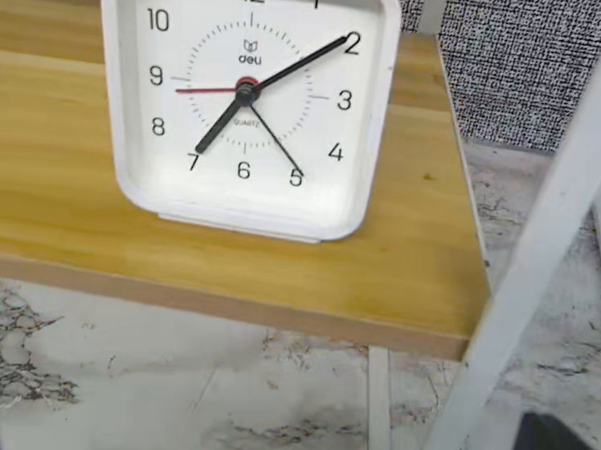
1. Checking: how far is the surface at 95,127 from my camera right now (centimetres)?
22.9 cm
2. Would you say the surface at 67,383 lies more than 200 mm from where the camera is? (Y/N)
Y
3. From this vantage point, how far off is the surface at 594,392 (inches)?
14.3 in
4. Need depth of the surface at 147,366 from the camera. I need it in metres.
0.340 m
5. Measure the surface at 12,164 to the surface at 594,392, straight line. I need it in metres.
0.352 m
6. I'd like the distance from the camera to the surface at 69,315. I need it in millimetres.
360 mm
